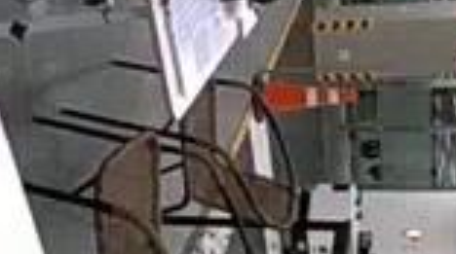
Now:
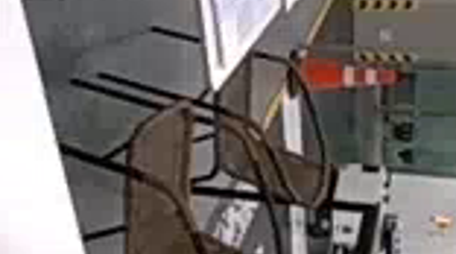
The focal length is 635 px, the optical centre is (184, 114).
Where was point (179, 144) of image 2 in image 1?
[147, 175]
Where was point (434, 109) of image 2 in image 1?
[397, 124]
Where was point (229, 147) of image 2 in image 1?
[197, 175]
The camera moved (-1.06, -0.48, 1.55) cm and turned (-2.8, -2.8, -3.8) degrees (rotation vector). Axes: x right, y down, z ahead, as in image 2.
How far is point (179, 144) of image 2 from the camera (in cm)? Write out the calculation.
Same point in image 1: (147, 175)
Lens distortion: small
Corrected for the turn = (147, 175) rotated by (2.8, 2.8, 3.8) degrees = (175, 142)
Parallax in x = 175 - 179 = -4 px, too small to triangulate
Depth by eye ≈ 187.3 cm
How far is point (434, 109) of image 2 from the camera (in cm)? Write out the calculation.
Same point in image 1: (397, 124)
Lens distortion: small
Corrected for the turn = (397, 124) rotated by (2.8, 2.8, 3.8) degrees = (432, 108)
Parallax in x = 432 - 434 = -2 px, too small to triangulate
Depth by eye ≈ 985.6 cm
